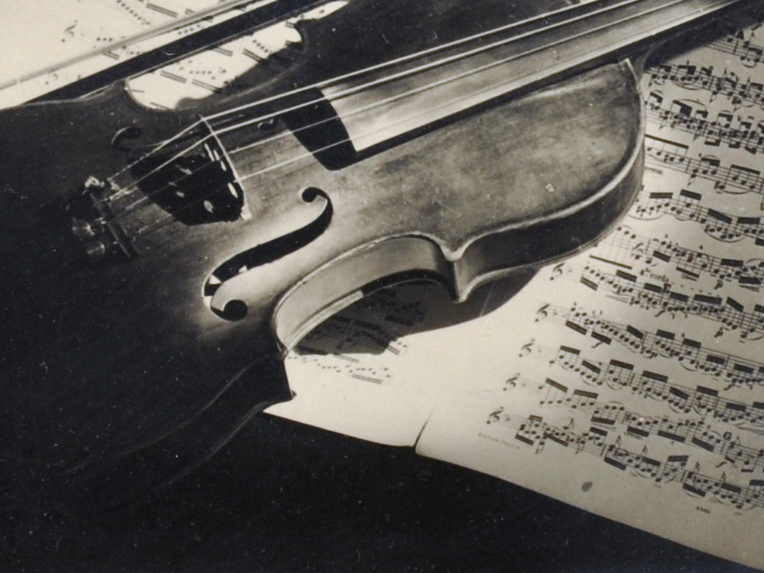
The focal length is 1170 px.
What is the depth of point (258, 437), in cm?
53.3
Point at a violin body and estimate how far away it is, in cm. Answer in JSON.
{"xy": [230, 233], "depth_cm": 46.2}
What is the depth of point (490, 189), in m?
0.483
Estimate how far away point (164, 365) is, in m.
0.440
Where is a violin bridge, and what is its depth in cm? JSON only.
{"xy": [193, 180], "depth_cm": 46.7}
